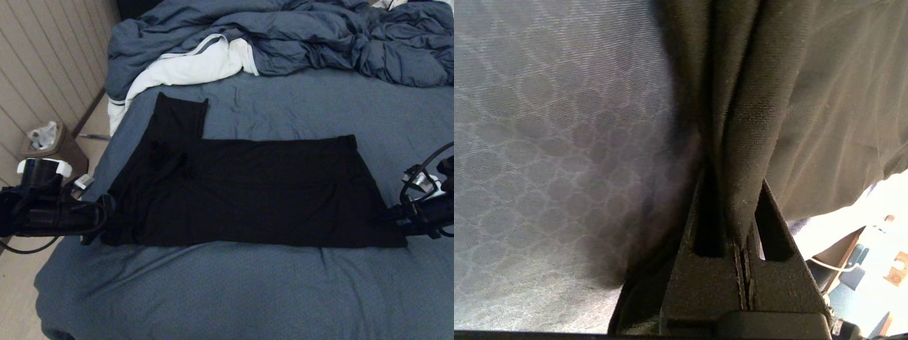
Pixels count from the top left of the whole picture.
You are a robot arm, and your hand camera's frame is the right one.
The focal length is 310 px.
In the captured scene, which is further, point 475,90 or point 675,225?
point 675,225

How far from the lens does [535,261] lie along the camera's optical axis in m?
0.099

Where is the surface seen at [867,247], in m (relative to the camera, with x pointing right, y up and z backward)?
(0.837, -0.350, -1.311)

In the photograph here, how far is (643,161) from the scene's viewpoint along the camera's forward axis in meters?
0.101

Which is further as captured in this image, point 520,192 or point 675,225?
point 675,225

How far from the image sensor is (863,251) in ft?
4.303

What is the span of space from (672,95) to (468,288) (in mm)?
79

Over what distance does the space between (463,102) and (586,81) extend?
2.7 centimetres

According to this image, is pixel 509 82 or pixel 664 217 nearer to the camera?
pixel 509 82

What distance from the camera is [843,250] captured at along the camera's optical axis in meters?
1.353

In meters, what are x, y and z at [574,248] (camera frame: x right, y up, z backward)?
(-0.036, -0.027, -0.106)

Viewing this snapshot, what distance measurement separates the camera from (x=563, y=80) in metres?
0.079

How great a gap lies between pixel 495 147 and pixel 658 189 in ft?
0.167

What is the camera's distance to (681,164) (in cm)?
11.0

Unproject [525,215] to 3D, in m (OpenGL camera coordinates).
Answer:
(-0.044, -0.013, -0.089)

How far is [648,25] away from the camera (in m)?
0.078

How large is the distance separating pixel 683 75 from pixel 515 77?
4.4cm

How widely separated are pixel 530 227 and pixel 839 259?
1.550 m

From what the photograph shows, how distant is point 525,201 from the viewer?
0.288ft

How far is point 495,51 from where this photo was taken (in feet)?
0.223
